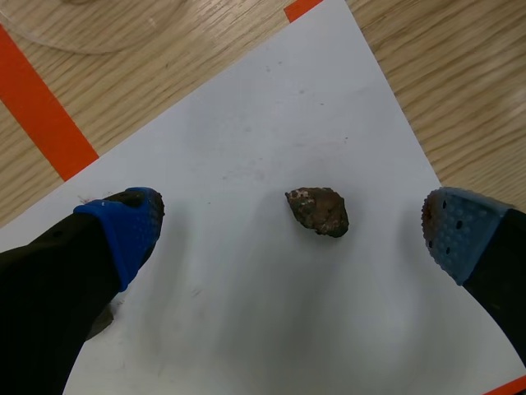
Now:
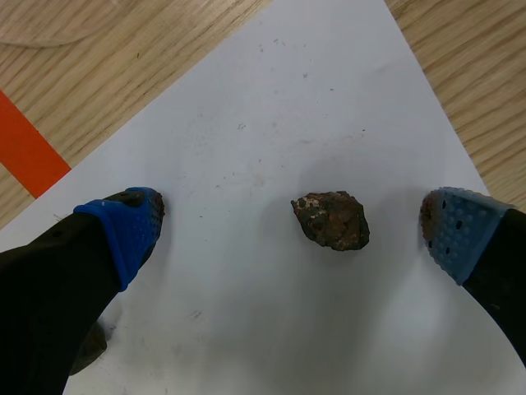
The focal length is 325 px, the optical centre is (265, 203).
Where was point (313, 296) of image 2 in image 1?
[299, 279]
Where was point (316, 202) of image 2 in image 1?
[306, 193]
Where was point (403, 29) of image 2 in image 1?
[379, 60]
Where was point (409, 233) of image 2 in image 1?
[382, 226]
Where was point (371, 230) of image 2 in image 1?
[350, 222]
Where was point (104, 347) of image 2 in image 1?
[111, 320]
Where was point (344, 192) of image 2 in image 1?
[329, 188]
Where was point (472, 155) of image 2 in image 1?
[432, 163]
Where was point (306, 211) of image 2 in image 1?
[297, 200]
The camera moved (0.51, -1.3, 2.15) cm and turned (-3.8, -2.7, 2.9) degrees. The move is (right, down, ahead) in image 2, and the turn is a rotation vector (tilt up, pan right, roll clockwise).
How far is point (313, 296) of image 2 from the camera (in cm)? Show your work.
Same point in image 1: (299, 279)
Lens distortion: small
With the camera's turn undone = (299, 279) rotated by (3.8, 2.7, -2.9) degrees = (317, 255)
Parallax in y = 255 - 296 = -41 px
Pixels from centre = 255 - 203 = 52 px
Depth = (focal length * move down - pixels from centre * move ahead) / parallax = (325 * (-1.3) - 52 * 2.15) / (-41) = (-422.5 - 111.8) / (-41) = -534.3 / (-41) = 13.0 cm
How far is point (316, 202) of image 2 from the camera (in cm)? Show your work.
Same point in image 1: (306, 193)
Lens distortion: small
With the camera's turn undone = (306, 193) rotated by (3.8, 2.7, -2.9) degrees = (321, 169)
Parallax in y = 169 - 202 = -33 px
Pixels from centre = 169 - 203 = -34 px
Depth = (focal length * move down - pixels from centre * move ahead) / parallax = (325 * (-1.3) - (-34) * 2.15) / (-33) = (-422.5 - (-73.1)) / (-33) = -349.4 / (-33) = 10.6 cm
